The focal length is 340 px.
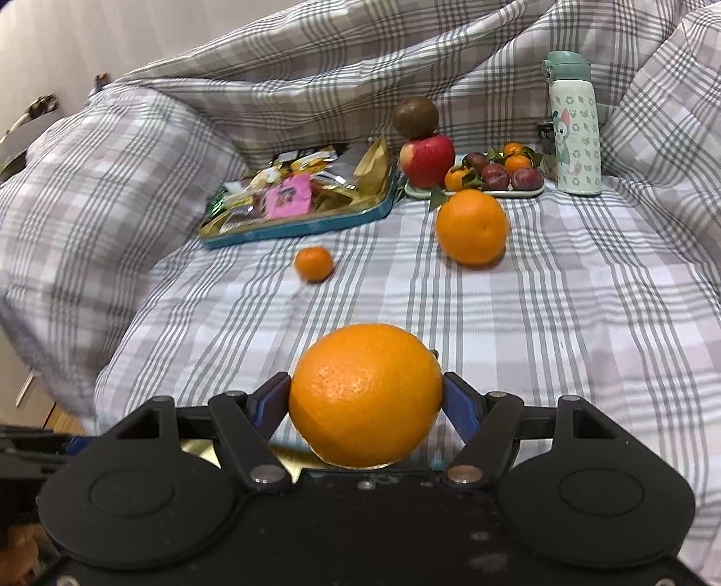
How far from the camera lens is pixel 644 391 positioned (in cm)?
17.4

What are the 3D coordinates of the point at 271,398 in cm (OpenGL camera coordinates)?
(-3.3, -3.5, -10.9)

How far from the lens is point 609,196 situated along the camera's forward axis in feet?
1.138

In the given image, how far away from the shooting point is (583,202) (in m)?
0.348

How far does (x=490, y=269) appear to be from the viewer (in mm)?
300

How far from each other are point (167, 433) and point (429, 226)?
1.145 ft

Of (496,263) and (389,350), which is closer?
(389,350)

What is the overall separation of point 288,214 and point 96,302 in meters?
0.308

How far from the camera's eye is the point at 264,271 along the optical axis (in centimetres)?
39.3

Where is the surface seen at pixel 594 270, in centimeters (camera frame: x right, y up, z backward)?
(21.3, 2.4, -26.6)

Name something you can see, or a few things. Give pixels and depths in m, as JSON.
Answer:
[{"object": "big orange", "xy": [365, 395], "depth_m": 0.110}]

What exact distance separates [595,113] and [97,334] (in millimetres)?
726

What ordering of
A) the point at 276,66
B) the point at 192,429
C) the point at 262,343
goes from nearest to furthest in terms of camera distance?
the point at 192,429, the point at 262,343, the point at 276,66

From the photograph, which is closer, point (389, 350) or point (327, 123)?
point (389, 350)

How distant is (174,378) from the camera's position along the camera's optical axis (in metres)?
0.294

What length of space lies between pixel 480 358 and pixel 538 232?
0.579 feet

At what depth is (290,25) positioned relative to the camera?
36.9 centimetres

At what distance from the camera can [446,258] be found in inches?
12.80
